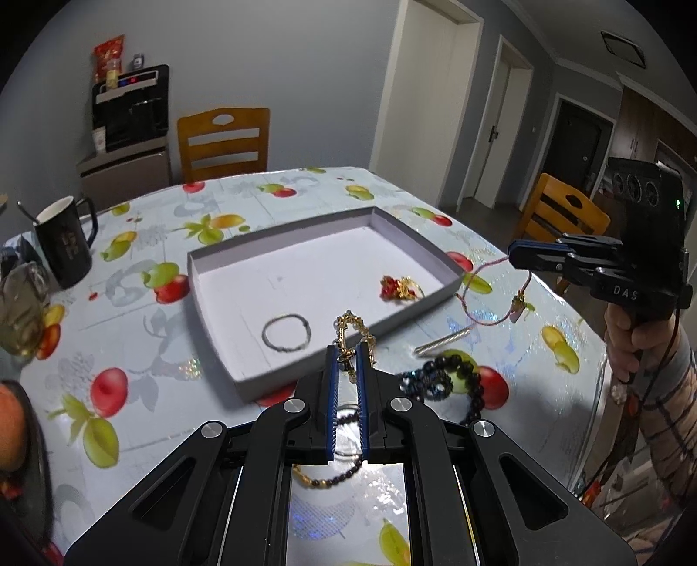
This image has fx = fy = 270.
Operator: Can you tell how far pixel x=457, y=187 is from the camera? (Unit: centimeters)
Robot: Around 246.1 cm.
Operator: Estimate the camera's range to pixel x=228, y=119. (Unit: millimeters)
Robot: Around 931 mm.
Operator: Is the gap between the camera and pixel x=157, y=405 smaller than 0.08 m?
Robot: No.
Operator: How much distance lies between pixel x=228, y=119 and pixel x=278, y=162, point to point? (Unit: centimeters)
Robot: Around 46.4 cm.
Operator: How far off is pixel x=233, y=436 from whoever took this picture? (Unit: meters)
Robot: Around 0.069 m.
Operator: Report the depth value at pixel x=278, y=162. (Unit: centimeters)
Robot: Around 137.5 cm.
